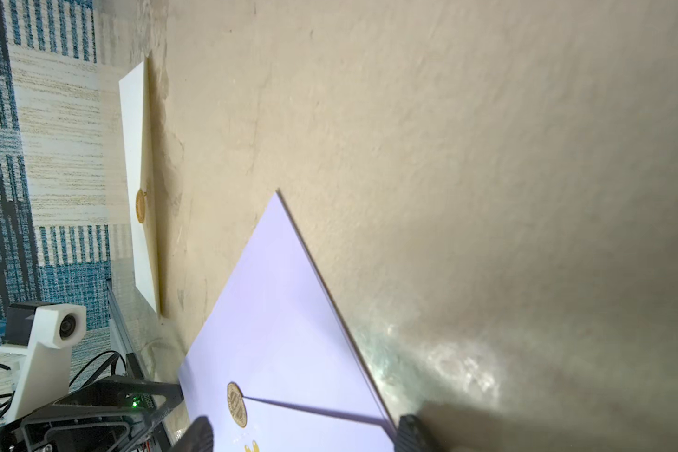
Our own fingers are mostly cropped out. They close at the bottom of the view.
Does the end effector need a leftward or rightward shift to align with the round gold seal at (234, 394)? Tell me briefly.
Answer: Hmm, left.
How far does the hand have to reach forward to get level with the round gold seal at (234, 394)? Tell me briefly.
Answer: Looks like 7.9 cm.
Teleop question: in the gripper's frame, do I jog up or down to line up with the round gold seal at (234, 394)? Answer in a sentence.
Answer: The gripper should go down.
